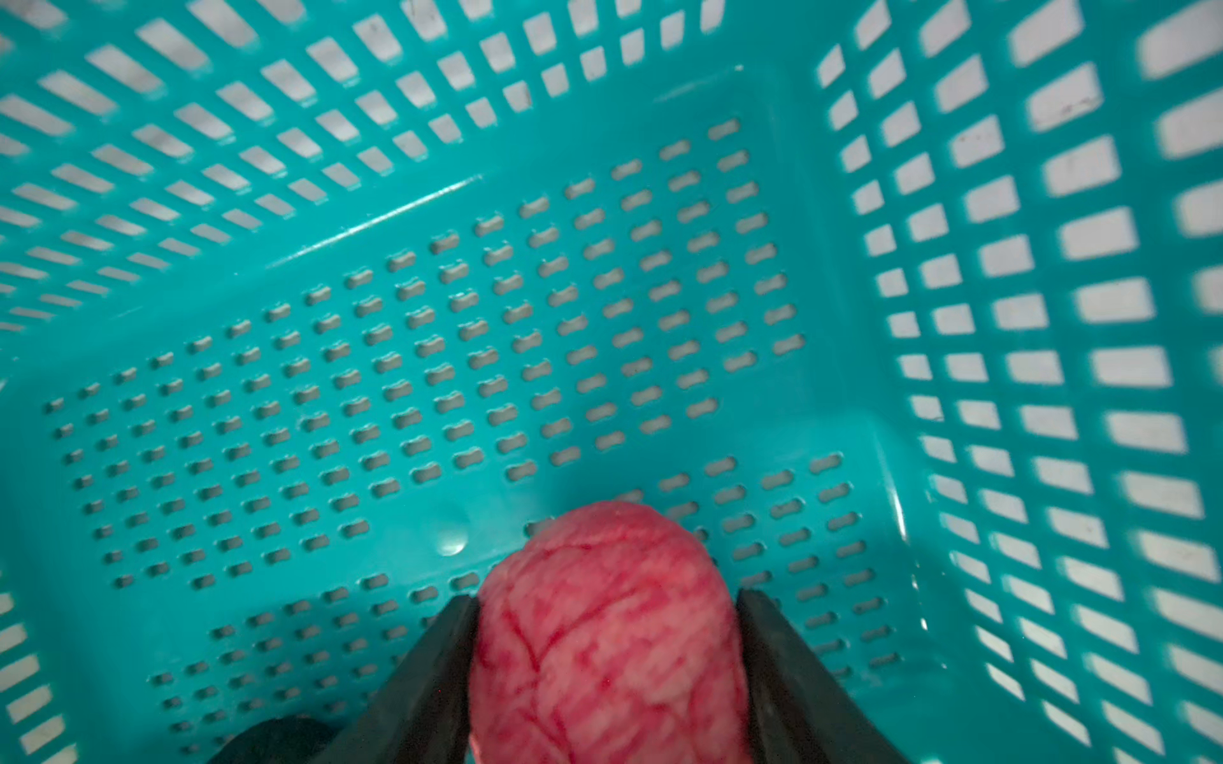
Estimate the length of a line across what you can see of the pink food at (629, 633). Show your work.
Real size: about 4.6 cm
Edge pixels: (479, 633), (738, 633)
Size in the image = 738 - 479 = 259 px
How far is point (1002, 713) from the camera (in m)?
0.12
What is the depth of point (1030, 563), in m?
0.10
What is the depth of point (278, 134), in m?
0.10
